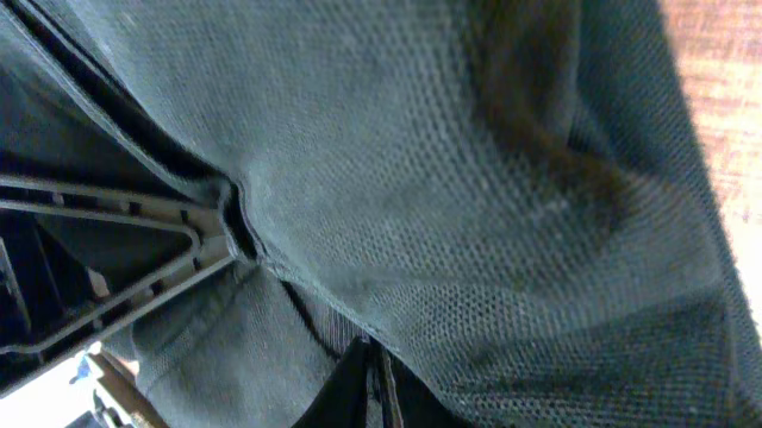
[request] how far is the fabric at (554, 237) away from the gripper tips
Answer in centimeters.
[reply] 5.4 cm
